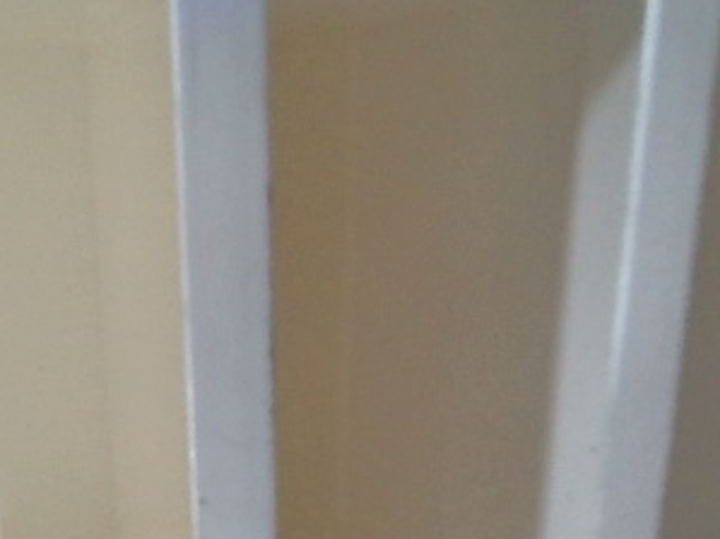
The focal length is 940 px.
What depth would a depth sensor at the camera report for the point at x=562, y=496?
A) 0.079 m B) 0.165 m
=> B
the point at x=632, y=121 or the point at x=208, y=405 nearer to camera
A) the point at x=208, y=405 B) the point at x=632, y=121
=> A
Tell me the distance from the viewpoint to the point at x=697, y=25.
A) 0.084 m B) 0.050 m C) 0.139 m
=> C
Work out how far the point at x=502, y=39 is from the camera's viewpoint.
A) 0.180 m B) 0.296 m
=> A
